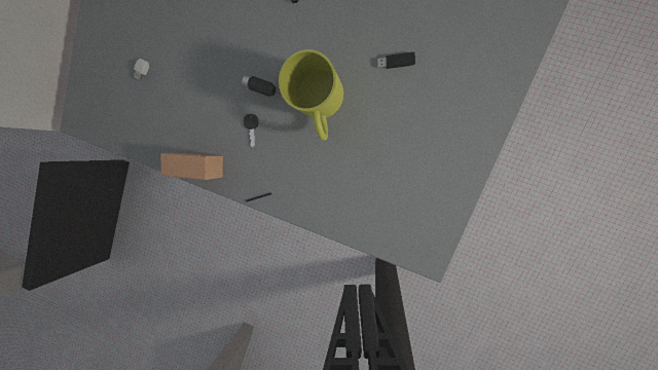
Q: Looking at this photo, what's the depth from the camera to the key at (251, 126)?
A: about 427 mm
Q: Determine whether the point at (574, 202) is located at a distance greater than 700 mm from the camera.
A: yes
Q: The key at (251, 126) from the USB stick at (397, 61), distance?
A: about 244 mm
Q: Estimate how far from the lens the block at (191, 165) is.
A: about 406 mm
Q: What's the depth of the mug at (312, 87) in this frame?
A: about 402 mm
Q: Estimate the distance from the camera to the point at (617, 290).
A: about 1055 mm
